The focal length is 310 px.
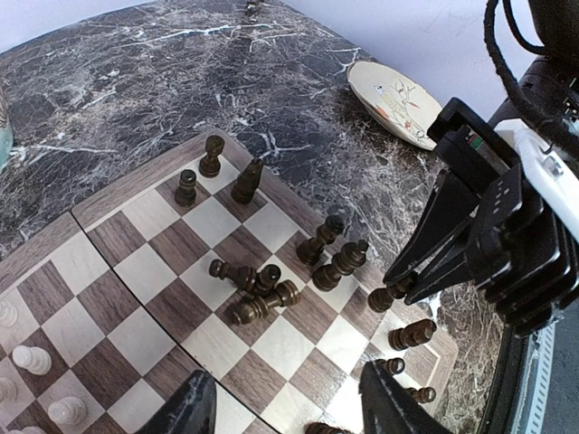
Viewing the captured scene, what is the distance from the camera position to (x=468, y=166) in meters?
0.122

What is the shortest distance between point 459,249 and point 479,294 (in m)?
0.218

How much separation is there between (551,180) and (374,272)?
18.0 centimetres

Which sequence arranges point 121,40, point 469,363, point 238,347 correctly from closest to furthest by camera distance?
point 238,347 → point 469,363 → point 121,40

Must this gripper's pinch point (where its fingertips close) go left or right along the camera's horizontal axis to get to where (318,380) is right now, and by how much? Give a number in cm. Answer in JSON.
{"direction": "right", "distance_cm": 2.0}

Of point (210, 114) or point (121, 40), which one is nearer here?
point (210, 114)

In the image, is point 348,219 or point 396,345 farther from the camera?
point 348,219

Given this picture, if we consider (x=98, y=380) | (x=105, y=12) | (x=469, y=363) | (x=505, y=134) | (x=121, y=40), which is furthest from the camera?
(x=105, y=12)

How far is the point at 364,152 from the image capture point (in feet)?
1.151

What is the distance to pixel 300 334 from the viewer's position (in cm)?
18.8

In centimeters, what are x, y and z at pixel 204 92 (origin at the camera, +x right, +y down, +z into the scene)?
(-8.6, -13.8, 31.6)

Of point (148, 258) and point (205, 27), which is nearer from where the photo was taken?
point (148, 258)

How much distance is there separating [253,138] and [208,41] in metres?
0.202

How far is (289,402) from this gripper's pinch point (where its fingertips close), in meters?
0.088

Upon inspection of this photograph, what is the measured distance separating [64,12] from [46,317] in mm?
457

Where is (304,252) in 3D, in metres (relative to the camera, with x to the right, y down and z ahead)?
(0.015, 0.024, 0.212)

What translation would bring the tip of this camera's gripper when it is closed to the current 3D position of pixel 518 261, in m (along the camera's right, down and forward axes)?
(0.054, -0.044, -0.033)

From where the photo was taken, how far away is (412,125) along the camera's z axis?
419 mm

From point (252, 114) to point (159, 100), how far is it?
0.101 metres

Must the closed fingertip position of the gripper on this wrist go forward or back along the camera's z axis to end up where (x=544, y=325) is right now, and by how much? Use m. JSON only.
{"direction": "back", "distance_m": 0.037}

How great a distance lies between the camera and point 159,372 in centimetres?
14.8

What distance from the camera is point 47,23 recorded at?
0.307 metres

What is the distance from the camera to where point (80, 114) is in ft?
0.813

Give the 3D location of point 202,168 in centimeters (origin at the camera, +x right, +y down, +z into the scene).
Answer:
(-5.9, -3.7, 22.4)

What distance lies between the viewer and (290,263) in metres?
0.213

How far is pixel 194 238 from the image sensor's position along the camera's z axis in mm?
198

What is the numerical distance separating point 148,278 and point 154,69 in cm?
26.2
